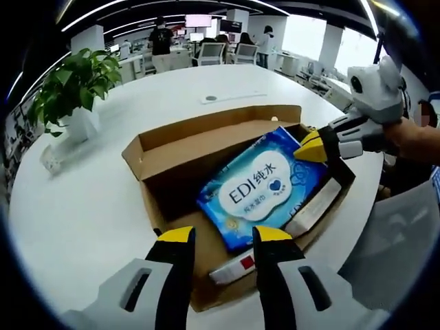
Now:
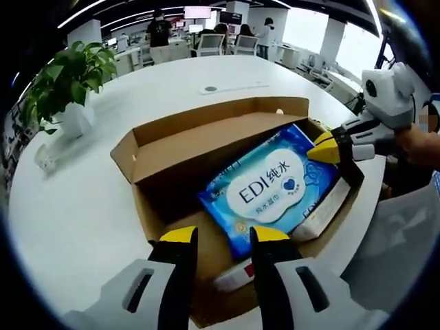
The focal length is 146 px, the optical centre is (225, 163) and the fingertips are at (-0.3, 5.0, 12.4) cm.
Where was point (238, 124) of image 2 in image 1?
[236, 131]
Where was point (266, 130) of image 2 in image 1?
[259, 135]
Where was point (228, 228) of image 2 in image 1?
[220, 225]
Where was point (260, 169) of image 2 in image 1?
[248, 172]
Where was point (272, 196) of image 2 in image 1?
[259, 197]
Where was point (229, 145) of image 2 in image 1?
[224, 148]
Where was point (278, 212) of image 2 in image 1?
[264, 211]
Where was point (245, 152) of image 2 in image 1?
[234, 156]
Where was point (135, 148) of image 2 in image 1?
[141, 152]
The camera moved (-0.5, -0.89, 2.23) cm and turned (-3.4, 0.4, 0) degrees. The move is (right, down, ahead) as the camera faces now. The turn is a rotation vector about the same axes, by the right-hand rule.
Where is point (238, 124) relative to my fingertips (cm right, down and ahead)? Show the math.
Match in image 1: (236, 131)
Lens distortion: small
With the camera's turn undone = (236, 131) rotated by (3.4, -0.4, 0) degrees = (235, 122)
Shift in x = 235 − 238 = -3 px, too small to triangulate
Depth ≈ 24.8 cm
Right of the camera ≈ 2.4 cm
Down from the camera ≈ -6.8 cm
Offset = (right, down, depth) − fingertips = (2.4, -6.8, 24.8) − (-0.3, 5.0, 12.4) = (2.7, -11.8, 12.4) cm
Between the fingers? no
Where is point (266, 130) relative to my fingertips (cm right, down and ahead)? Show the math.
Match in image 1: (259, 135)
Lens distortion: small
With the camera's turn undone = (259, 135) rotated by (3.4, -0.4, 0) degrees = (258, 126)
Shift in x = 258 − 266 = -8 px, too small to triangulate
Depth ≈ 19.1 cm
Right of the camera ≈ 5.7 cm
Down from the camera ≈ -4.6 cm
Offset = (right, down, depth) − fingertips = (5.7, -4.6, 19.1) − (-0.3, 5.0, 12.4) = (6.0, -9.6, 6.7) cm
Between the fingers? no
